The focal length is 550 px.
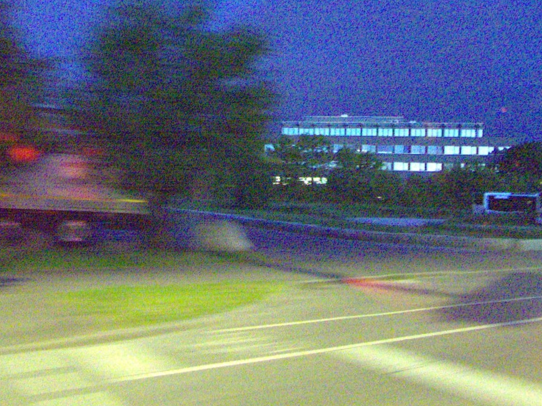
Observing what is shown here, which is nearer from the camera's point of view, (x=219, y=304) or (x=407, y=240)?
(x=219, y=304)

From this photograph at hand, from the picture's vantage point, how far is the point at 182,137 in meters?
14.9

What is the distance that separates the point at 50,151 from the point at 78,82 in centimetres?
236

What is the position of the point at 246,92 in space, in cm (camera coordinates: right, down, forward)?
(-62, -256, 1343)

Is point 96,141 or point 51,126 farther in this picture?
point 96,141

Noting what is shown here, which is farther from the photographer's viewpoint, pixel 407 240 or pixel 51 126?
pixel 407 240

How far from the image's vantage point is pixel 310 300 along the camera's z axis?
10186 millimetres

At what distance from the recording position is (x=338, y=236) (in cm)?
2644

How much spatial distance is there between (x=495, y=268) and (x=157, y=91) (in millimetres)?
10178

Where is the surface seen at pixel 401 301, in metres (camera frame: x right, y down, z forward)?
(2.28, 1.70, 10.32)

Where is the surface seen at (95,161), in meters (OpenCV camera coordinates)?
(-4.48, -1.03, 13.67)

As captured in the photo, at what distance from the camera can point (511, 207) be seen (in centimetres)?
5485

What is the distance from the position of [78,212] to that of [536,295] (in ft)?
37.7

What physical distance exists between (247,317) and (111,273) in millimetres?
4671

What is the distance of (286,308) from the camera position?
9.35m

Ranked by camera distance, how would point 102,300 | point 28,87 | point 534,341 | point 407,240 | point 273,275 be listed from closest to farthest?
1. point 534,341
2. point 102,300
3. point 28,87
4. point 273,275
5. point 407,240

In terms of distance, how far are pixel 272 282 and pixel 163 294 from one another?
294 cm

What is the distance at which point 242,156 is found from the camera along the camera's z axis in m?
15.4

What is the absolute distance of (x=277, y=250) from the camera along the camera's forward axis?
17.9 meters

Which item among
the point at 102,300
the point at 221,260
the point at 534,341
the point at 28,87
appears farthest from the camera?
the point at 221,260

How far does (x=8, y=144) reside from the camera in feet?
34.0

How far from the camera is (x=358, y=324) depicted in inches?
322

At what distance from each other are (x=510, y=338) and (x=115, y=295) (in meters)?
5.66
